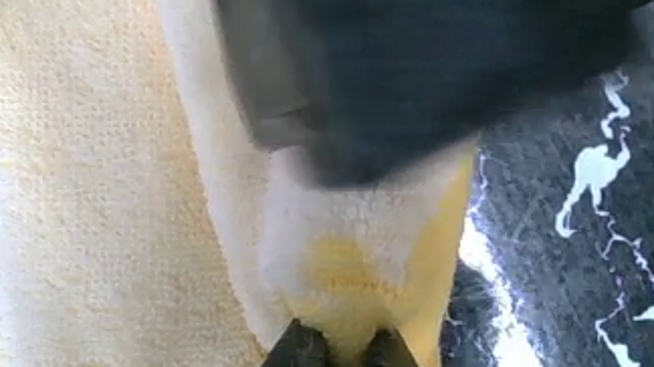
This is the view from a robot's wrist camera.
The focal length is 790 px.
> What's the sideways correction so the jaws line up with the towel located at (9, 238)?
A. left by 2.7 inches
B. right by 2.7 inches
A
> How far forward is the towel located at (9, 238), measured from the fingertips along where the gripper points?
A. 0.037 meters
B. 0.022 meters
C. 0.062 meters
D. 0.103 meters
B
